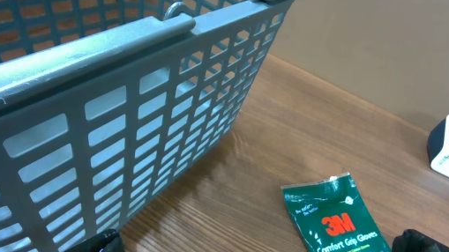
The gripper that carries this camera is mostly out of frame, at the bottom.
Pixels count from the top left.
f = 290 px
How much should the hand move in the plane normal to the approach direction to point right at the grey basket located at (x=63, y=145)? Measure in cm. left 10.5 cm, up 0.5 cm
In this wrist-cam shot, is the packet located at (x=346, y=243) on the left or the right side of the fingers? right
How far in front of the tool tip does the grey basket located at (x=63, y=145) sit along the approach axis, ignoring sideways offset? Measure in cm. 6.4 cm
